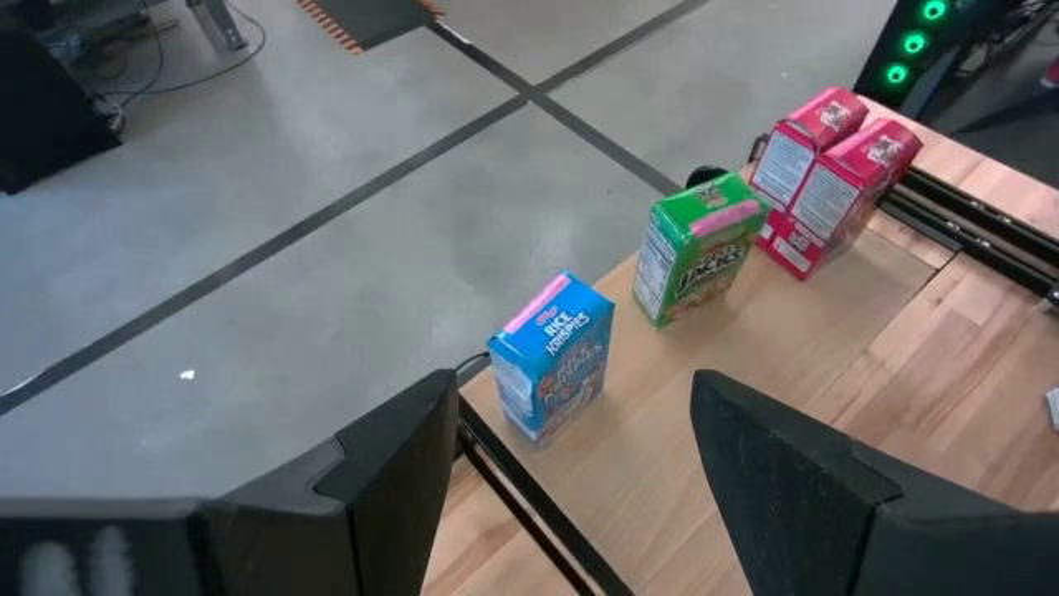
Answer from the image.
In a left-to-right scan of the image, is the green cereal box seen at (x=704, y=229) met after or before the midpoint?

After.

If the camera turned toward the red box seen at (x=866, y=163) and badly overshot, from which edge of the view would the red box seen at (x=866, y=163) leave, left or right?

Left.

